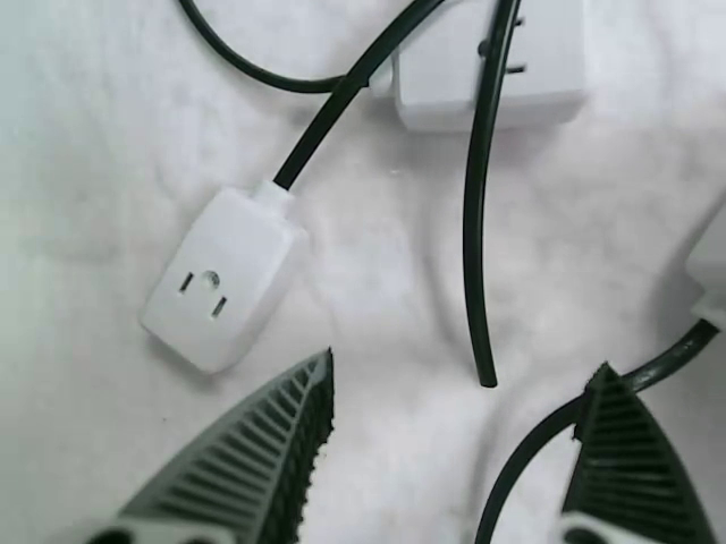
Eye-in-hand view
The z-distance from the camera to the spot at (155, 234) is 14.7 cm.
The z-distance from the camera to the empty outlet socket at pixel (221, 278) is 12.7 cm.
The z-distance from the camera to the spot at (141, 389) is 15.2 cm.
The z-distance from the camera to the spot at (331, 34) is 13.6 cm.
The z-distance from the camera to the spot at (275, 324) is 14.3 cm.
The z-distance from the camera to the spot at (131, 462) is 15.4 cm.
